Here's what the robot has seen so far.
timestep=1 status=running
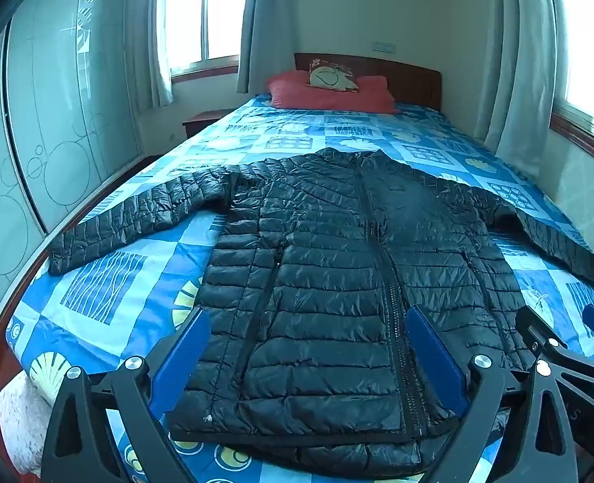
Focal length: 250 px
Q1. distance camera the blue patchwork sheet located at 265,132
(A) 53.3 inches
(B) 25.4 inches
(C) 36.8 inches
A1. C

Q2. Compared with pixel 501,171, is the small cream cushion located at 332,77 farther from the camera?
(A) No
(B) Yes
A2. B

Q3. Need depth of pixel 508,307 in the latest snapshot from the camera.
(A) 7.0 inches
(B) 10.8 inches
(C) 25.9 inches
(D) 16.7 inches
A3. B

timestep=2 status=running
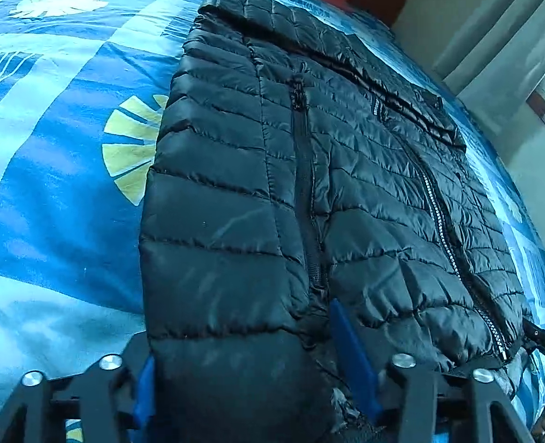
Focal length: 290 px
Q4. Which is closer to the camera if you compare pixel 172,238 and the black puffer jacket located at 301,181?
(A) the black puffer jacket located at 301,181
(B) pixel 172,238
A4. B

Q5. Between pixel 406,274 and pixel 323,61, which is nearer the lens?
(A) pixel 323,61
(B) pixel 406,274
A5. B

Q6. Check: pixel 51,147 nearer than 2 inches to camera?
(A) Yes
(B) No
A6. B

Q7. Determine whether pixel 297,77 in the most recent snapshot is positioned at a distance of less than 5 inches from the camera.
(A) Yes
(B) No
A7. B

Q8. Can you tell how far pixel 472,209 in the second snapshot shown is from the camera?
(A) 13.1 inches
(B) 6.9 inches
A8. A

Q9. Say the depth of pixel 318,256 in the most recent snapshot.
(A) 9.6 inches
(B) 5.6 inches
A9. B

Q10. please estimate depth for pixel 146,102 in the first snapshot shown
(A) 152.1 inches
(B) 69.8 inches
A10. B

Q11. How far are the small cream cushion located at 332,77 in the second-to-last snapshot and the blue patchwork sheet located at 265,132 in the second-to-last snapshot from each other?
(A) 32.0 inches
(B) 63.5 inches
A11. A

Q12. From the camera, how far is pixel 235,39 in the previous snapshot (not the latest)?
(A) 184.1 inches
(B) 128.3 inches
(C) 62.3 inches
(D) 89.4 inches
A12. C

